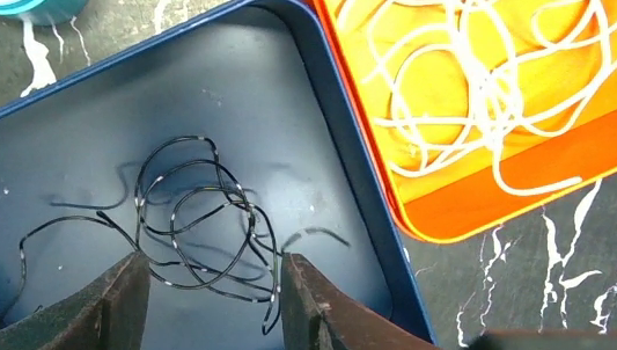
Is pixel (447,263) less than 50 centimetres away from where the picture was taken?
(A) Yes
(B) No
(A)
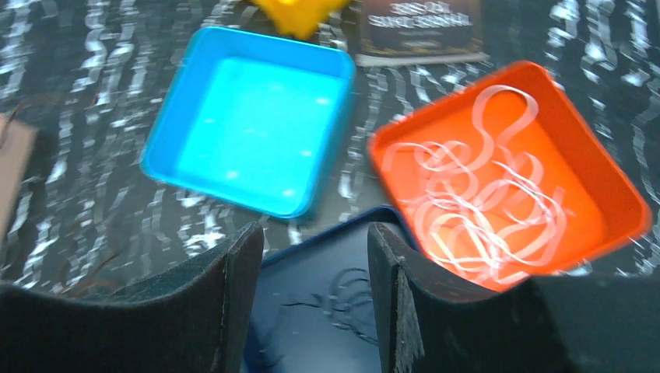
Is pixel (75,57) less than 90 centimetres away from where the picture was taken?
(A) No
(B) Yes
(B)
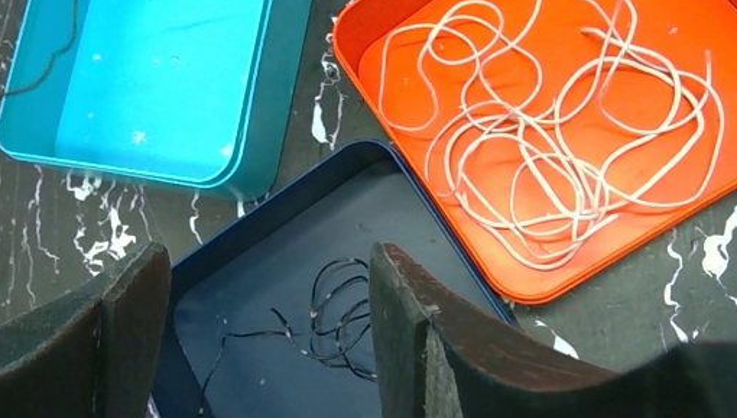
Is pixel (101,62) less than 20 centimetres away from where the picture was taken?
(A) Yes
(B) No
(B)
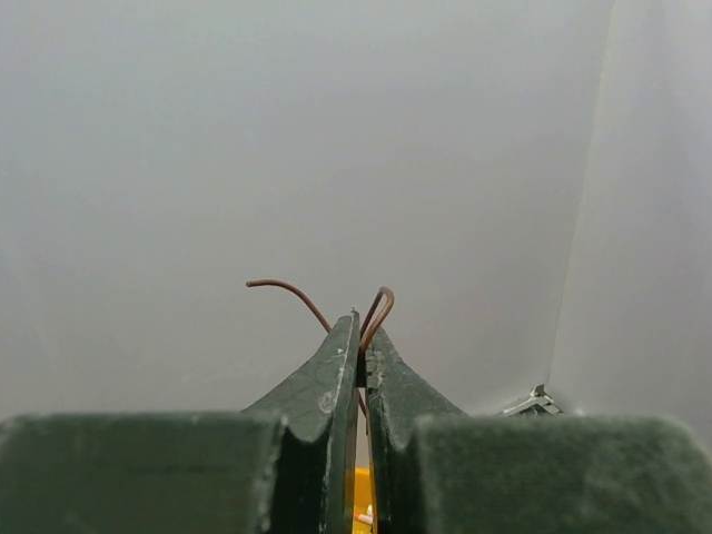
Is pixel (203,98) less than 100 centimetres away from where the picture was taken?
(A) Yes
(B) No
(A)
